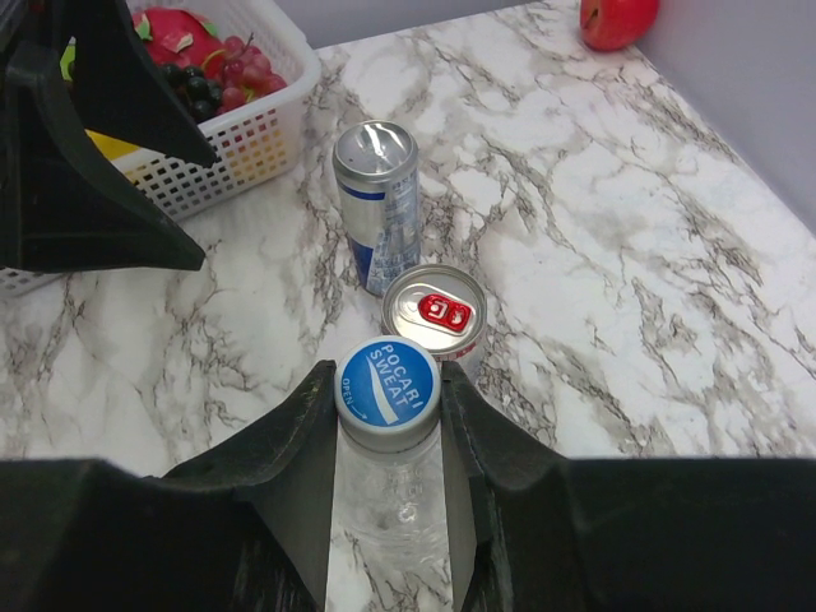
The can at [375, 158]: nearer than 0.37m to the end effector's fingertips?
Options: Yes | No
Yes

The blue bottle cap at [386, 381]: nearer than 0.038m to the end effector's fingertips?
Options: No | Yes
Yes

